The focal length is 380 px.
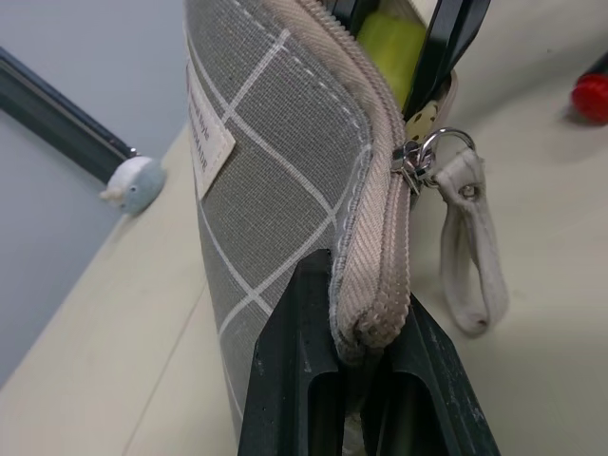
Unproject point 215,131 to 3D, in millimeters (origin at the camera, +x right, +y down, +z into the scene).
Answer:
(-28, -31, 120)

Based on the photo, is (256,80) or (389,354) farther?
(256,80)

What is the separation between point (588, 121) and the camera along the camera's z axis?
13.9 centimetres

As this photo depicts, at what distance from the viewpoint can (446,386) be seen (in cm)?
5.8

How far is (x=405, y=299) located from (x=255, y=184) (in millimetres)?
63

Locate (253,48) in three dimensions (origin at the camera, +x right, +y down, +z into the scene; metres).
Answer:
(-0.013, -0.047, 0.098)

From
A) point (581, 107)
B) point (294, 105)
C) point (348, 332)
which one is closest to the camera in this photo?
point (348, 332)

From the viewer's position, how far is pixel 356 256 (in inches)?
2.55

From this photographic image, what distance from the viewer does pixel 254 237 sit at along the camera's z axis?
0.380ft

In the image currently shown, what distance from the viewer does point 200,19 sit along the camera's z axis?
11.3 cm

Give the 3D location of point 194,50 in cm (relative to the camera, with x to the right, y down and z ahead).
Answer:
(-3.5, -5.8, 12.1)

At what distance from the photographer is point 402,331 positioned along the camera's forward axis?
6.3 cm

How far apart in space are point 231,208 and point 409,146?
6.4cm

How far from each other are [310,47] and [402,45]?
6.0 cm

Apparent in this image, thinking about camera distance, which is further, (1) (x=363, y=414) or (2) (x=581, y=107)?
(2) (x=581, y=107)

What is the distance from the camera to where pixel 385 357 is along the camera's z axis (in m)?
0.061

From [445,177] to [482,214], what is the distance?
0.018 m

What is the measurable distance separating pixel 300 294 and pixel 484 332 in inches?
2.85

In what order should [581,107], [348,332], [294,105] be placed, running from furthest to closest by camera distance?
1. [581,107]
2. [294,105]
3. [348,332]

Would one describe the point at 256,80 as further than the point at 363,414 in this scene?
Yes

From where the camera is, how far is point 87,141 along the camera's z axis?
771mm

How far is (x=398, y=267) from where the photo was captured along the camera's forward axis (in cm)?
6.5

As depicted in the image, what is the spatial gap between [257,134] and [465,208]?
0.058 m
